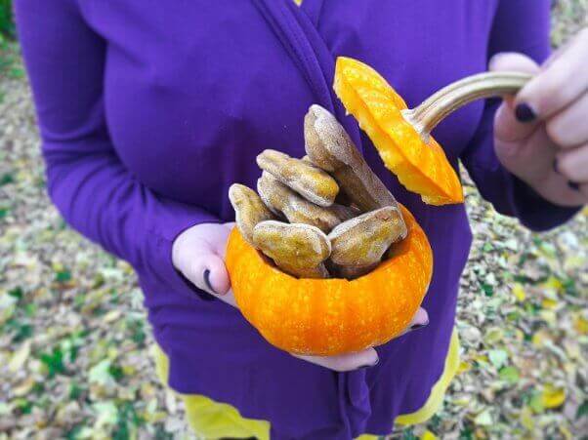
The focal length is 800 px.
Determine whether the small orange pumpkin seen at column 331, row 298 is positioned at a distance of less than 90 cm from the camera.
yep
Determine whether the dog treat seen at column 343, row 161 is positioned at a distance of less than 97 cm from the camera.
yep
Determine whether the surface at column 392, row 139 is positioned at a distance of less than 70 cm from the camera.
yep
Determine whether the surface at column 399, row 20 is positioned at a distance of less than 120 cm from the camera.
yep
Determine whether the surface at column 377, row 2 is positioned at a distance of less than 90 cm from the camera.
yep
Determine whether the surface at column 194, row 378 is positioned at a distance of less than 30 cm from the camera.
nope
